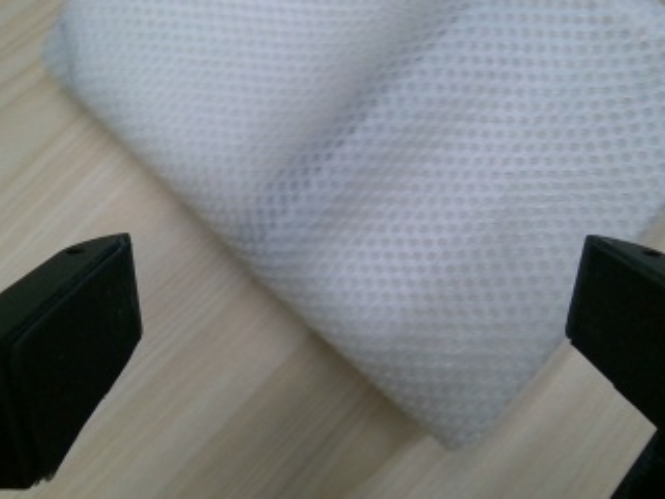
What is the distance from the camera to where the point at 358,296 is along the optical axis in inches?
5.55

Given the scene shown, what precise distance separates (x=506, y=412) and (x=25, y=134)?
200 mm

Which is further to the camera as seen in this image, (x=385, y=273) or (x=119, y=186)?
(x=119, y=186)

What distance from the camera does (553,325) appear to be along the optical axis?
0.140 meters

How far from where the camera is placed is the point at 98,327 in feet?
0.256

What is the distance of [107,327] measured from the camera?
0.081 meters

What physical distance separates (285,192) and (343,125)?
0.101 feet

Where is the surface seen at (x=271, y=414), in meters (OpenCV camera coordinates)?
(-0.020, 0.055, 0.148)

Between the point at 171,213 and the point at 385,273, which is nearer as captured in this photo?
the point at 385,273

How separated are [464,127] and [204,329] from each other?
112 millimetres

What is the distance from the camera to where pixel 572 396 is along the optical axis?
0.507 ft

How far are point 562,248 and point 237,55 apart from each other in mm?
128

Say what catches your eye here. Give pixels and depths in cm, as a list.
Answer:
- towel (424, 208): 14.6 cm

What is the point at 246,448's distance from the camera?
14.6 centimetres

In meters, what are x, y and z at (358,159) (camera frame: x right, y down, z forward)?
(0.009, -0.030, 0.150)

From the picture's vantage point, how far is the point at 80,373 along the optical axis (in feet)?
0.237

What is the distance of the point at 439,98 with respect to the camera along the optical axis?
155mm
